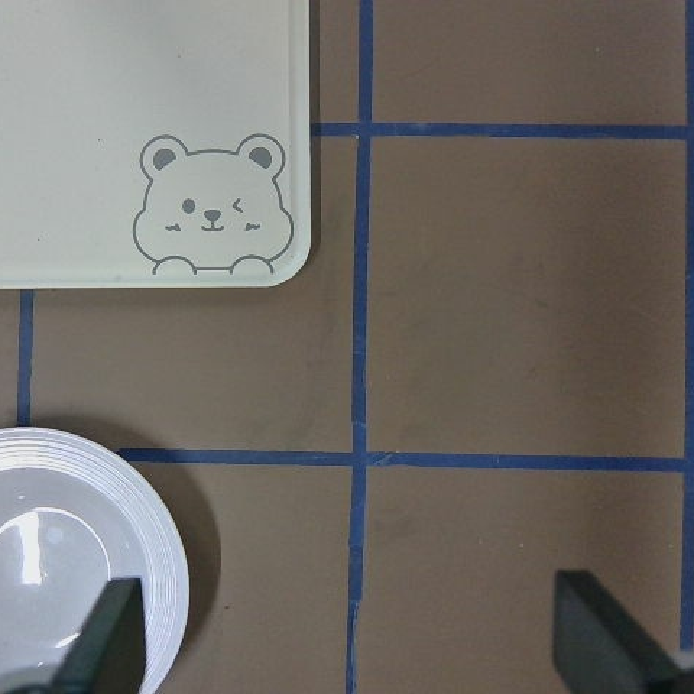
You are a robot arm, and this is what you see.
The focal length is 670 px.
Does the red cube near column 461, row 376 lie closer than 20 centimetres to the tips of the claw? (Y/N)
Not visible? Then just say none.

none

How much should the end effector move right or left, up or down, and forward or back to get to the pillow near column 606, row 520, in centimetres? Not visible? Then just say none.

none

